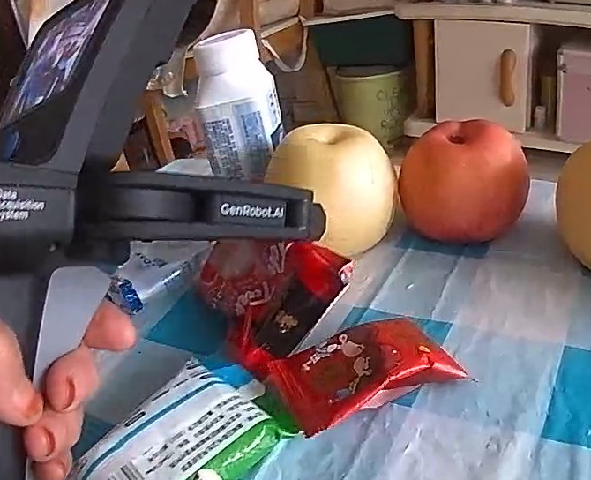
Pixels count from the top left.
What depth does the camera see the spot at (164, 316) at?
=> 0.319 m
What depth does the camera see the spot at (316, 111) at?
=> 1.771 m
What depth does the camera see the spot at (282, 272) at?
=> 0.254 m
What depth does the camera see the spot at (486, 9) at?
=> 1.136 m
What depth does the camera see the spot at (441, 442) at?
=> 0.196 m
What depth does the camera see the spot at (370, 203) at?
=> 0.293 m
